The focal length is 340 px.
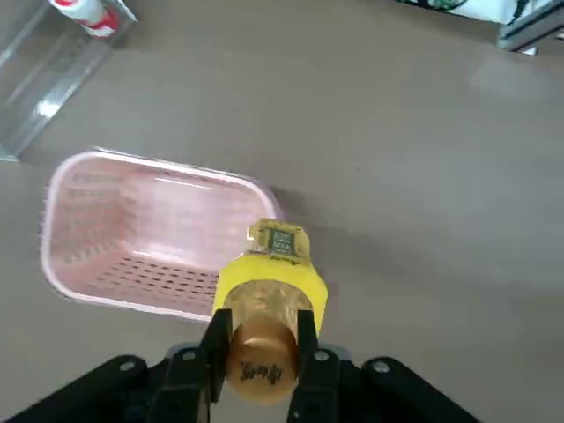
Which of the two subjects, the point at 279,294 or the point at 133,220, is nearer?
the point at 279,294

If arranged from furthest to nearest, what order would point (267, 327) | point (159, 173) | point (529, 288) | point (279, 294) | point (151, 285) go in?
point (529, 288)
point (159, 173)
point (151, 285)
point (279, 294)
point (267, 327)

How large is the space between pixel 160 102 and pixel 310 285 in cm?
51.2

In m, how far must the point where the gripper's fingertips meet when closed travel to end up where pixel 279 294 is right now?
0.017

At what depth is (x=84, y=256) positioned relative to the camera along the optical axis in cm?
49.6

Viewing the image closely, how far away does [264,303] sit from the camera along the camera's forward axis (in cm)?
15.6

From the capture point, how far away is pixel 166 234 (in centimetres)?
59.7

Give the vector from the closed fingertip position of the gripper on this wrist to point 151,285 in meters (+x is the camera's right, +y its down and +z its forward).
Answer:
(-0.190, 0.053, 0.356)

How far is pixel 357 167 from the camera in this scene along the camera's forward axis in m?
0.611

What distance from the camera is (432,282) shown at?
64.3cm

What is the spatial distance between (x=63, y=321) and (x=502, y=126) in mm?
870

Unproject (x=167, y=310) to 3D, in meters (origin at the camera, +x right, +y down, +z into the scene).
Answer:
(-0.152, 0.124, 0.447)

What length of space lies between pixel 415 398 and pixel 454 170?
616mm

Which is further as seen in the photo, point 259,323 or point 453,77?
point 453,77

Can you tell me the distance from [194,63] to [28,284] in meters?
0.485

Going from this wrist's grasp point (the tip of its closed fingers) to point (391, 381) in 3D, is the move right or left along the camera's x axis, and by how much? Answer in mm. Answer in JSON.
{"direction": "right", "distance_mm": 39}

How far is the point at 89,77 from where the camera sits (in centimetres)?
57.0

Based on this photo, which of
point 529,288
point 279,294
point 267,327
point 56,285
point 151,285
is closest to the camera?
point 267,327

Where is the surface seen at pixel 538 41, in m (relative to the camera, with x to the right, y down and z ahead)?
(0.415, -0.285, 0.553)

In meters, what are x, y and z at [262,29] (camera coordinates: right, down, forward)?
(-0.036, -0.317, 0.577)

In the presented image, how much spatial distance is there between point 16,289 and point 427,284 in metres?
0.746

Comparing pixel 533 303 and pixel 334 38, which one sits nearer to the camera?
pixel 334 38

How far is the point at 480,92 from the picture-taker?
608mm

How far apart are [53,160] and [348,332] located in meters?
0.609

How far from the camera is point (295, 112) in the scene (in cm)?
59.5

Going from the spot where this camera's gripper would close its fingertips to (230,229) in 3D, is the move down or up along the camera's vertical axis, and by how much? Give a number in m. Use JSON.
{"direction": "up", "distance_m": 0.028}

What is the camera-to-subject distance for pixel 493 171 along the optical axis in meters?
0.626
